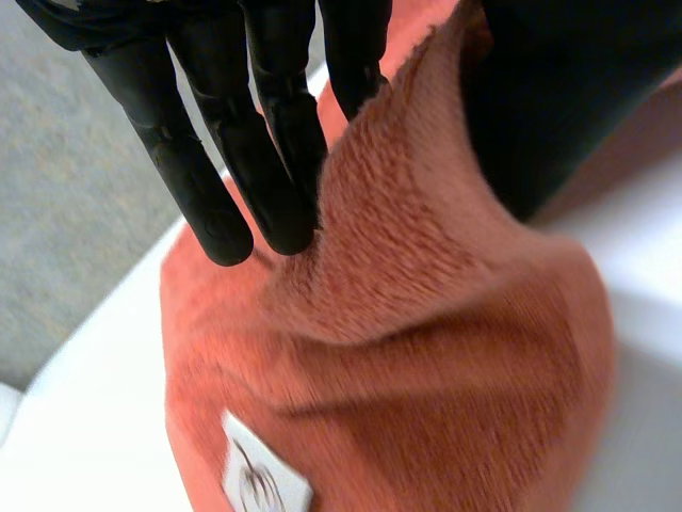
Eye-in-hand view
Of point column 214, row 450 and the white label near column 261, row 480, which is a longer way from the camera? The more distant is point column 214, row 450.
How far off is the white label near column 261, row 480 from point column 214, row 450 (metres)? Around 0.038 metres, point to point.
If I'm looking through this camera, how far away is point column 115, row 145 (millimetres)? Somewhere near 539 millimetres.
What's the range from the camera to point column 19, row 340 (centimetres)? Somewhere near 54.0 centimetres.
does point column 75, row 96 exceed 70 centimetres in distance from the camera nope
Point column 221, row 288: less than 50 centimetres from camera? yep
